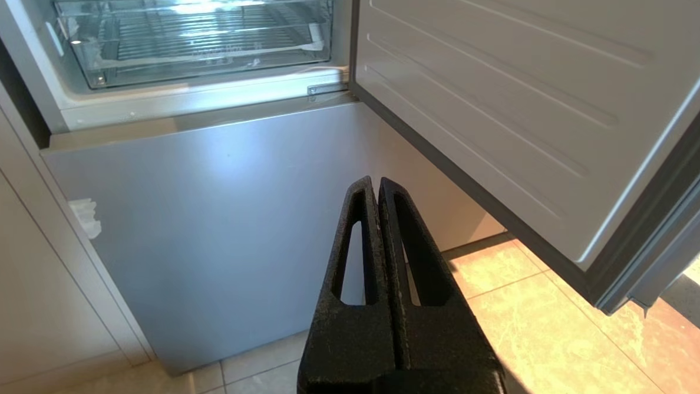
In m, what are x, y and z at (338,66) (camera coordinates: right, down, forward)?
(-0.026, -0.269, 0.790)

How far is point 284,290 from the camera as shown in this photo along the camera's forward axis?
3.404 ft

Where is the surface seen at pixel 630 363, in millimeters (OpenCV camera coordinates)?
(917, 546, 1237)

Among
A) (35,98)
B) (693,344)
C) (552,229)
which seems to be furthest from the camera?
(693,344)

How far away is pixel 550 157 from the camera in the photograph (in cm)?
39.1

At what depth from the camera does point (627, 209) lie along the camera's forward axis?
0.340 m

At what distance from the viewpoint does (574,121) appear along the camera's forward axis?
35.8 centimetres

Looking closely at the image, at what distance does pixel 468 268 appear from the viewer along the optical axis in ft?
4.948

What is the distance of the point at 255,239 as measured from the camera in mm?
879

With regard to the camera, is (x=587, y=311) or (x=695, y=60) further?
(x=587, y=311)

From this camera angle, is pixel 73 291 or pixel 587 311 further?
pixel 587 311

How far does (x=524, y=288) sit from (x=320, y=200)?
3.244 feet

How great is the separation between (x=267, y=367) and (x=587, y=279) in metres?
0.988

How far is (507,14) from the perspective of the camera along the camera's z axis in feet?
1.273

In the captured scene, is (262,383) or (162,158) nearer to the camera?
(162,158)

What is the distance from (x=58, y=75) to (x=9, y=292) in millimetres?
516

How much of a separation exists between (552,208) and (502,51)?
17.6 cm

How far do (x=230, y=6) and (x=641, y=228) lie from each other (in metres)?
0.692

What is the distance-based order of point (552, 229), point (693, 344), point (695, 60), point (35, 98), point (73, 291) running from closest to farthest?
1. point (695, 60)
2. point (552, 229)
3. point (35, 98)
4. point (73, 291)
5. point (693, 344)

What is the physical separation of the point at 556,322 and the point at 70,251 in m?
1.476

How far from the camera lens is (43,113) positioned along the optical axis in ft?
1.988

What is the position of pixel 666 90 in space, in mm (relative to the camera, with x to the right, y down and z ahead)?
(236, -79, 287)

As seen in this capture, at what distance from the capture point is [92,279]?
0.853m
